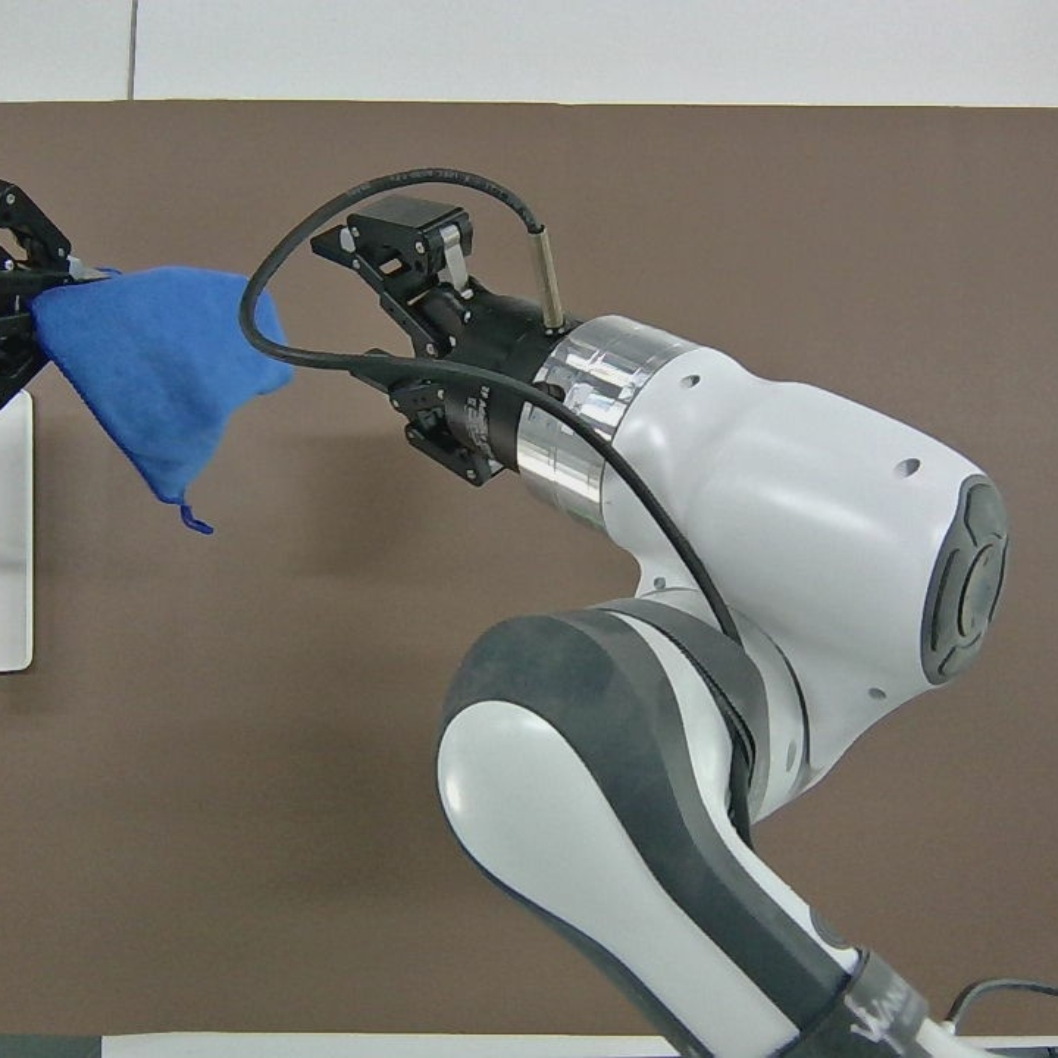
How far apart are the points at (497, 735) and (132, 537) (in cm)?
63.9
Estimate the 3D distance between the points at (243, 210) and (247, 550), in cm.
30.1
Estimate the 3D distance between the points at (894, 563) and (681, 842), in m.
0.109
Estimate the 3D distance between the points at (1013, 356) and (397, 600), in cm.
57.3
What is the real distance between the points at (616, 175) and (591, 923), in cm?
72.5
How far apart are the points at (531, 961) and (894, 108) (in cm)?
79.9
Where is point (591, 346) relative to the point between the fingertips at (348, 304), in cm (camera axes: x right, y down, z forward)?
12.3, 4.8, -14.1
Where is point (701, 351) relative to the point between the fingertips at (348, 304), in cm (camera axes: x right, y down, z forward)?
16.6, 5.1, -14.5
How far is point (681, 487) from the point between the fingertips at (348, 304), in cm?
25.8
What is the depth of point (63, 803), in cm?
81.8
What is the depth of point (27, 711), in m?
0.838
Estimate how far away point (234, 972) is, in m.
0.816
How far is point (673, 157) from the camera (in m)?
0.891
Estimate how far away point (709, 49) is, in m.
0.912
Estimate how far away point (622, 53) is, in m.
0.915
